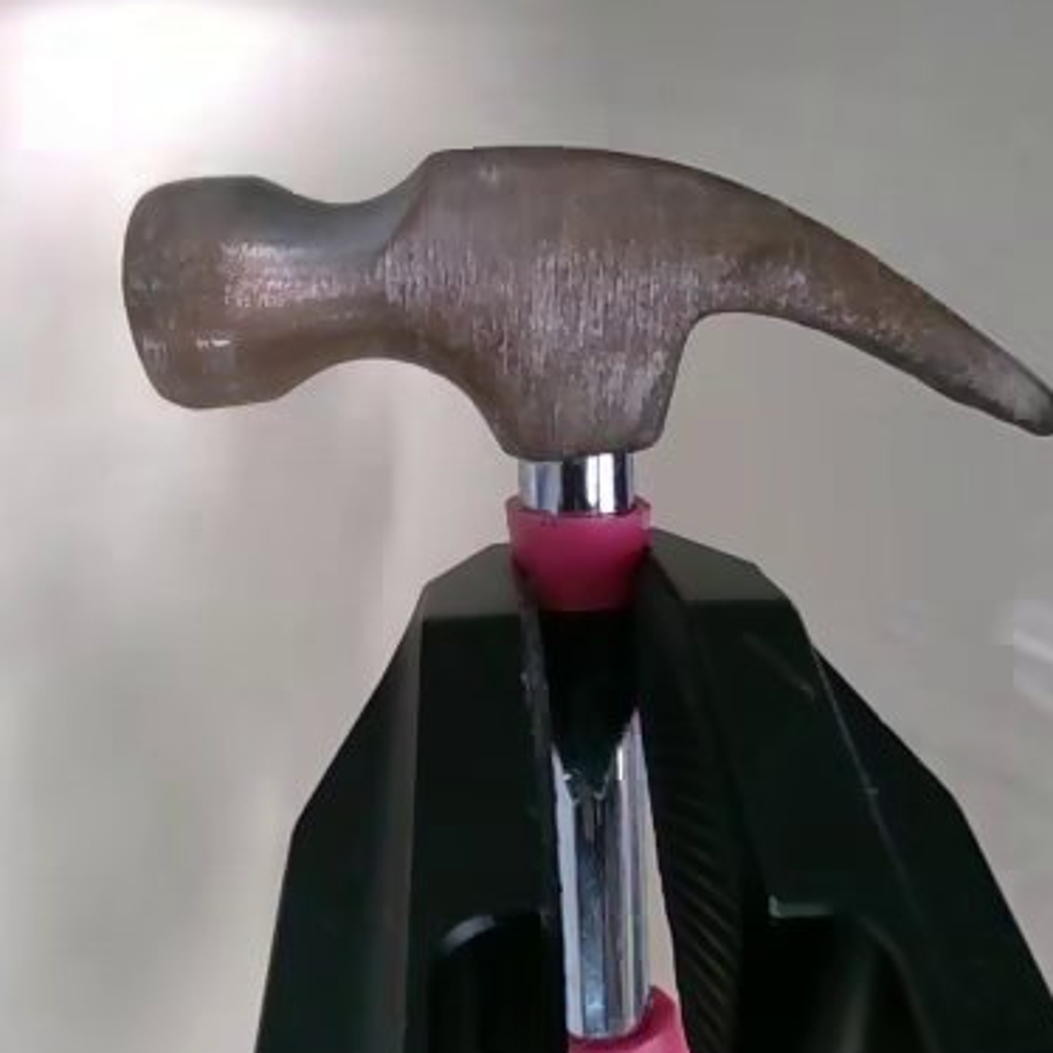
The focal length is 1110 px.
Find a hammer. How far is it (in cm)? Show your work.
Pixel: (547, 325)
Edge pixels: (125, 304), (941, 304)
Size in the image = 941 - 125 = 816 px
Physical size ≈ 6.7 cm
Distance = focal length · physical size / size in the image = 1110 · 6.7 / 816 = 9.1 cm
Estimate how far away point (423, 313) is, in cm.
8.8
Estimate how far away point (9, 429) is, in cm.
14.8
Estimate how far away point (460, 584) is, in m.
0.088
